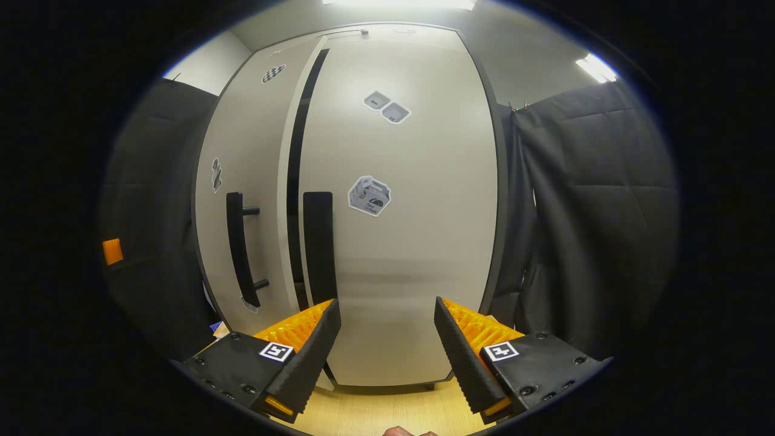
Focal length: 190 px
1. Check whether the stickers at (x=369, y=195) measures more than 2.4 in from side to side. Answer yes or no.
No
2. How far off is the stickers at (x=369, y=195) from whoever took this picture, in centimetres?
20.2
